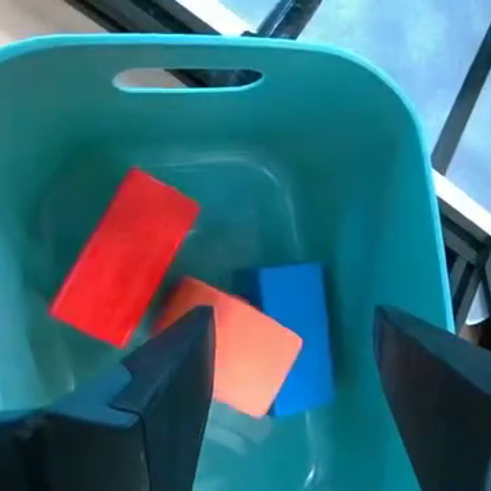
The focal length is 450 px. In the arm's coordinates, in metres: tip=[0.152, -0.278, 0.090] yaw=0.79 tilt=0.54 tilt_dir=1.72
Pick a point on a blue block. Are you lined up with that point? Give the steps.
Blue block: at (293, 328)
Where the gripper would land: (234, 307)
Gap right in the image ~ 0.030 m
Gap up in the image ~ -0.010 m
Image right, in the arm's axes = (cos(yaw), sin(yaw)) = (cos(0.79), sin(0.79)) = (0.704, 0.710)
Image up, in the arm's axes = (-sin(yaw), cos(yaw)) = (-0.710, 0.704)
Move = gap right * image right + gap up * image up = 0.030 * (0.704, 0.710) + (-0.010) * (-0.710, 0.704) = (0.028, 0.014) m
New position = tip + move = (0.152, -0.278) + (0.028, 0.014) = (0.180, -0.264) m
Length of the move = sqrt(0.028**2 + 0.014**2) = 0.031 m
Lined up (within 0.02 m)? 0.031 >= 0.02, so no
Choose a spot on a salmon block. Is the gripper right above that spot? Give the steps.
Salmon block: at (239, 352)
Where the gripper would land: (234, 307)
Gap right in the image ~ 0.002 m
Gap up in the image ~ -0.016 m
Image right, in the arm's axes = (cos(yaw), sin(yaw)) = (cos(0.79), sin(0.79)) = (0.704, 0.710)
Image up, in the arm's axes = (-sin(yaw), cos(yaw)) = (-0.710, 0.704)
Move = gap right * image right + gap up * image up = 0.002 * (0.704, 0.710) + (-0.016) * (-0.710, 0.704) = (0.013, -0.010) m
New position = tip + move = (0.152, -0.278) + (0.013, -0.010) = (0.165, -0.288) m
Length of the move = sqrt(0.013**2 + (-0.010)**2) = 0.016 m
Lined up (within 0.02 m)? 0.016 < 0.02, so yes
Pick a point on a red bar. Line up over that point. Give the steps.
Red bar: at (126, 255)
Where the gripper would land: (234, 307)
Gap right in the image ~ -0.038 m
Gap up in the image ~ 0.019 m
Image right, in the arm's axes = (cos(yaw), sin(yaw)) = (cos(0.79), sin(0.79)) = (0.704, 0.710)
Image up, in the arm's axes = (-sin(yaw), cos(yaw)) = (-0.710, 0.704)
Move = gap right * image right + gap up * image up = -0.038 * (0.704, 0.710) + 0.019 * (-0.710, 0.704) = (-0.040, -0.014) m
New position = tip + move = (0.152, -0.278) + (-0.040, -0.014) = (0.112, -0.292) m
Length of the move = sqrt((-0.040)**2 + (-0.014)**2) = 0.042 m
Lined up before the move (within 0.02 m)? 0.042 >= 0.02, so no
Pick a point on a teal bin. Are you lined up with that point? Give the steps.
Teal bin: at (420, 203)
Where the gripper would land: (234, 307)
Gap right in the image ~ 0.057 m
Gap up in the image ~ 0.037 m
Image right, in the arm's axes = (cos(yaw), sin(yaw)) = (cos(0.79), sin(0.79)) = (0.704, 0.710)
Image up, in the arm's axes = (-sin(yaw), cos(yaw)) = (-0.710, 0.704)
Move = gap right * image right + gap up * image up = 0.057 * (0.704, 0.710) + 0.037 * (-0.710, 0.704) = (0.014, 0.067) m
New position = tip + move = (0.152, -0.278) + (0.014, 0.067) = (0.166, -0.211) m
Length of the move = sqrt(0.014**2 + 0.067**2) = 0.068 m
Lined up (within 0.02 m)? 0.068 >= 0.02, so no
